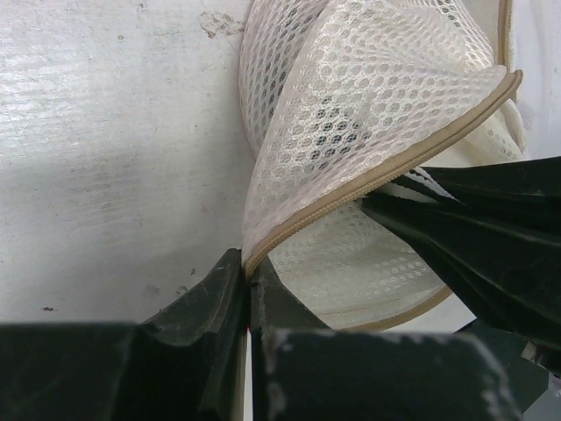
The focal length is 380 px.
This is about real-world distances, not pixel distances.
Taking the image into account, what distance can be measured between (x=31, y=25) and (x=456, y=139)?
0.483 ft

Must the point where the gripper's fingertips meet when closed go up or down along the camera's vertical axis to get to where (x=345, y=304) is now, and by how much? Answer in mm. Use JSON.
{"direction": "down", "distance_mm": 26}

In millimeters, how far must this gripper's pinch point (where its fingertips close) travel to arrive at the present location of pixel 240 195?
44

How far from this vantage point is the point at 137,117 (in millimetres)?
151

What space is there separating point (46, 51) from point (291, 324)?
0.129 metres

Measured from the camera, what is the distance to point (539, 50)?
0.327 m

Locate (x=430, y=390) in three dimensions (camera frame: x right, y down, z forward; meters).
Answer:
(0.012, 0.014, 0.030)

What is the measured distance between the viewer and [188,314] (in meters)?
0.082

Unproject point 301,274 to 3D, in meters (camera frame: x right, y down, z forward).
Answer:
(0.009, 0.028, 0.167)

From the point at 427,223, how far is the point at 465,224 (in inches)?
0.55

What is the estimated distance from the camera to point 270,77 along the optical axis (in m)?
0.144

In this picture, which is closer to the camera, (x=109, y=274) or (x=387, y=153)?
(x=387, y=153)

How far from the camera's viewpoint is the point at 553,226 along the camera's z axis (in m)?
0.127

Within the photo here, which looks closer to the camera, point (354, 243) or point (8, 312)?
point (8, 312)

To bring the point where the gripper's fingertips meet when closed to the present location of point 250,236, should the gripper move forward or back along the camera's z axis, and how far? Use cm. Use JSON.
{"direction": "back", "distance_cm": 2.7}

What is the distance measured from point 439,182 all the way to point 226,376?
0.112 metres

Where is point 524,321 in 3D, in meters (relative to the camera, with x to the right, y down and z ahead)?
(0.085, 0.039, 0.135)

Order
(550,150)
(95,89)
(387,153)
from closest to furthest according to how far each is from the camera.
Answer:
(387,153)
(95,89)
(550,150)

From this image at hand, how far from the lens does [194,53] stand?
0.161 metres

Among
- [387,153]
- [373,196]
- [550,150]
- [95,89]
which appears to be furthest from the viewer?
[550,150]

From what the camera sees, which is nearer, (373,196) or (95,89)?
(95,89)

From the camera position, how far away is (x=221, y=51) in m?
0.168

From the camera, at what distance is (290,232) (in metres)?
0.113

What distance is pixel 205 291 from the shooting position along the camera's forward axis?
9.7 centimetres

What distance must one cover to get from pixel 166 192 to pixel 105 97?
44mm

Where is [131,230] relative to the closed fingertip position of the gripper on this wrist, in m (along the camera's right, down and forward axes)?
(-0.050, -0.011, 0.007)
